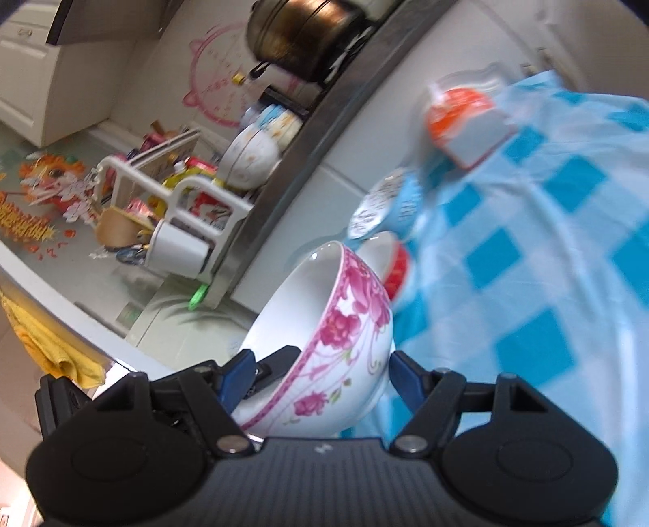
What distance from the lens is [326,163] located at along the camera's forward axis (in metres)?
0.460

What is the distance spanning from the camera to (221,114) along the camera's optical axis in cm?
84.6

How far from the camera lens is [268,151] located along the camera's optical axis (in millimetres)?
482

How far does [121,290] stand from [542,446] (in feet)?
2.500

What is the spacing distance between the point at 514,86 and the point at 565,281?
1.117 feet

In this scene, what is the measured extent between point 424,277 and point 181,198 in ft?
1.532

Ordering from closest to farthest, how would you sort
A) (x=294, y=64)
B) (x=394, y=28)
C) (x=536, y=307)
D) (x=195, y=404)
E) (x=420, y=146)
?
1. (x=195, y=404)
2. (x=536, y=307)
3. (x=394, y=28)
4. (x=420, y=146)
5. (x=294, y=64)

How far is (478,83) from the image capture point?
0.338m

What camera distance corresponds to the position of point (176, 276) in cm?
69.9

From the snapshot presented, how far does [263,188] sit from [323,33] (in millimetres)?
336

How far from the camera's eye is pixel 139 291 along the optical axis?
2.067 ft

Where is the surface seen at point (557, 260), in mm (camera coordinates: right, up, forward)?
(166, 16, 167)

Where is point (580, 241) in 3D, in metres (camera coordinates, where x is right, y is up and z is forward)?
(0.179, 0.029, 0.152)

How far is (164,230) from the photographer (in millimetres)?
522

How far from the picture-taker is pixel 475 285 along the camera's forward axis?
0.235 m

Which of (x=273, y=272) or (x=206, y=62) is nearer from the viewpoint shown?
(x=273, y=272)

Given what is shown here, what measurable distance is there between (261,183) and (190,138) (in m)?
0.407

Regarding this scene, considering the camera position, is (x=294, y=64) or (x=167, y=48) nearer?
(x=294, y=64)

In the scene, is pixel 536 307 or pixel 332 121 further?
pixel 332 121

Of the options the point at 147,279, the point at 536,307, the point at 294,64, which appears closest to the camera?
the point at 536,307

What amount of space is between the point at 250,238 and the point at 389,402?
399 mm

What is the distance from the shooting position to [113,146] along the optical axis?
2.678 feet

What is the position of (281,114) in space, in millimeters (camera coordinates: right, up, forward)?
(-88, 351, 557)
